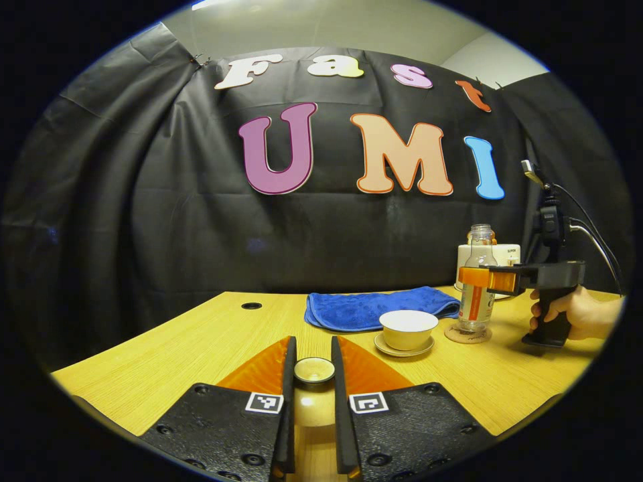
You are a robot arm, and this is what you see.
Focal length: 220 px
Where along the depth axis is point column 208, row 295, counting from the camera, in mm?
614 mm, roughly.

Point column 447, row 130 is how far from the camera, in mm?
Maybe 625 mm.

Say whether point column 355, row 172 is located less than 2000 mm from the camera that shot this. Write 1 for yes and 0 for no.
1

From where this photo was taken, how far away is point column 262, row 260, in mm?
Roughly 636 mm.

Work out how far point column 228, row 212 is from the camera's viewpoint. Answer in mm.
I'd estimate 621 mm.

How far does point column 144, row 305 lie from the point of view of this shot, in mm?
Maybe 475 mm.

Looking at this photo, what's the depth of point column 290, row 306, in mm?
The camera is 520 mm from point column 290, row 306.

